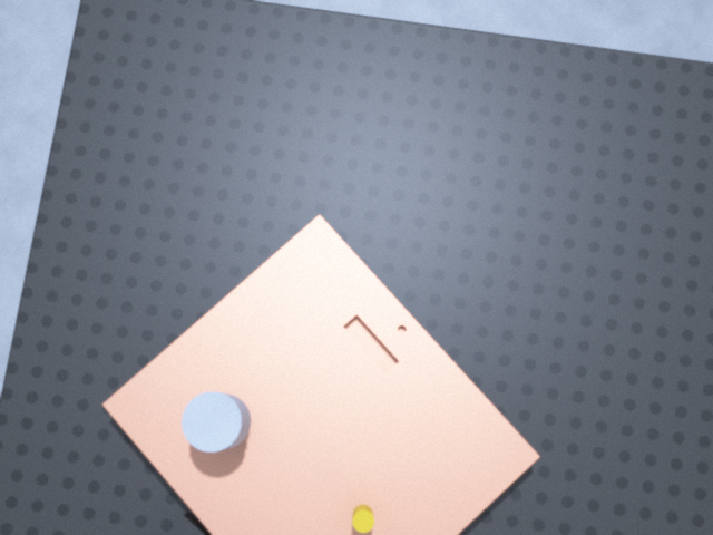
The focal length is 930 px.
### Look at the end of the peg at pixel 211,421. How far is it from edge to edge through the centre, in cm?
3.0

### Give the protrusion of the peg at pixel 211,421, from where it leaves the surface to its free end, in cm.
4.4

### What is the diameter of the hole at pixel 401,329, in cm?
0.5

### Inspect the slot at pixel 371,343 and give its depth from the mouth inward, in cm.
0.8

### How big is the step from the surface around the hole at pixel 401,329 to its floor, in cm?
0.6

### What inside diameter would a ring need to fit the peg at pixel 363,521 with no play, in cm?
1.1

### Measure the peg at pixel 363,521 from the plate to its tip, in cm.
3.1

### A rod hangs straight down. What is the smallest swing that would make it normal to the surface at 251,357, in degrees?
0

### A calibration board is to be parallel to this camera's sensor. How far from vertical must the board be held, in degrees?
81

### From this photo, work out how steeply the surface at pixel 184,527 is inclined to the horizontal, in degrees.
1

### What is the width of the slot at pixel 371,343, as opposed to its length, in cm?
1.0

